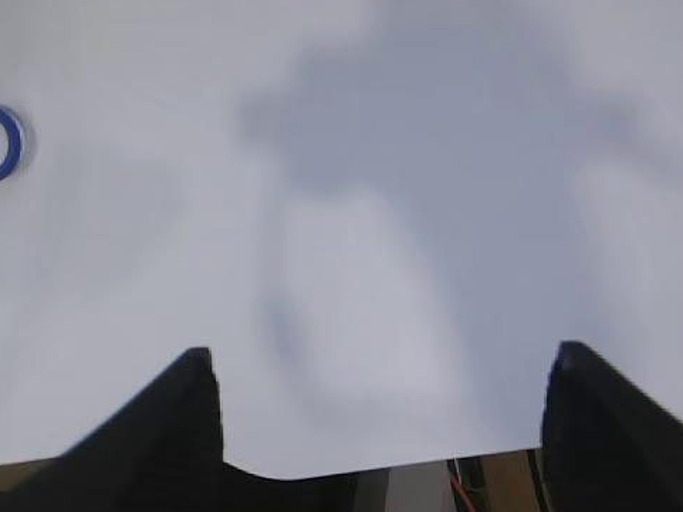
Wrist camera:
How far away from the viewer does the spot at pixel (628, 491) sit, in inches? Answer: 3.4
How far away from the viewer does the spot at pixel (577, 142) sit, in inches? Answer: 11.3
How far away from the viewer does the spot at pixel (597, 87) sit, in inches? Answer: 11.2
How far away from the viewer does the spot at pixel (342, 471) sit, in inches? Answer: 12.5
